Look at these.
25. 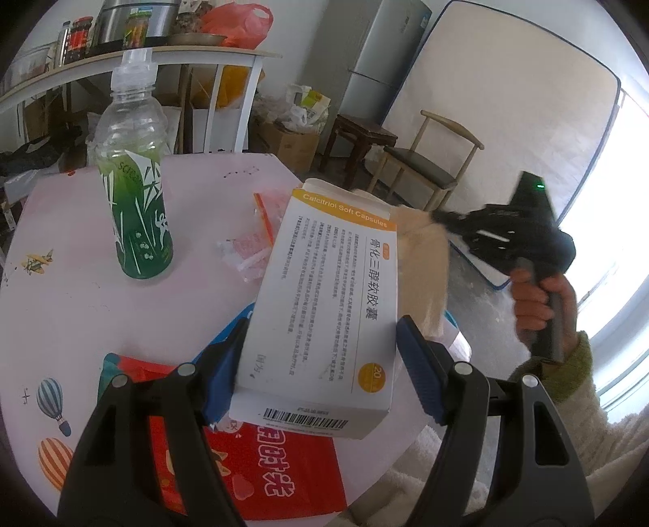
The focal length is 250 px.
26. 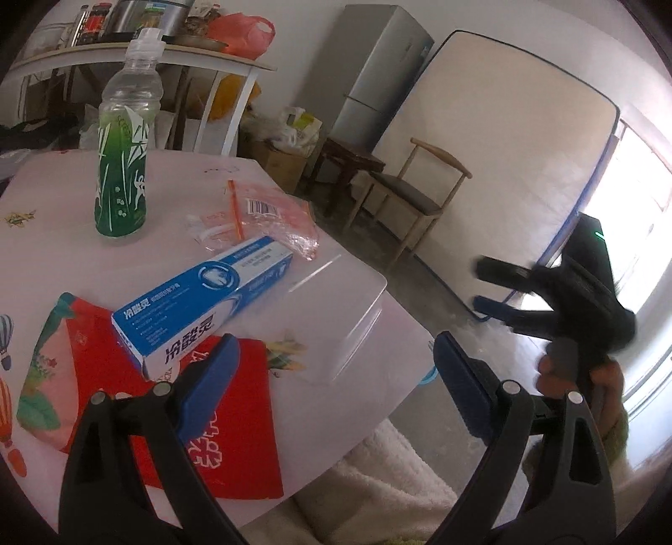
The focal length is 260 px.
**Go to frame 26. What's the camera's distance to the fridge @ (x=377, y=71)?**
roughly 1496 mm

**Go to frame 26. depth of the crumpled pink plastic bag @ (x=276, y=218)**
roughly 309 mm

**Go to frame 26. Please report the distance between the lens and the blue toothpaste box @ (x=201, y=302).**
roughly 183 mm

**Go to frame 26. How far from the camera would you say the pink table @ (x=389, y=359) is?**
roughly 274 mm

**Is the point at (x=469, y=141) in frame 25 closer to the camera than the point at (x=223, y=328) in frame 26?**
no

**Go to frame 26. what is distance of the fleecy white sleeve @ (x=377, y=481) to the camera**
roughly 179 mm

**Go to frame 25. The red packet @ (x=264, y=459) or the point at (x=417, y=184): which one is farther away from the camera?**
the point at (x=417, y=184)

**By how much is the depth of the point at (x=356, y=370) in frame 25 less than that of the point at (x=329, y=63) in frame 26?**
1533 mm

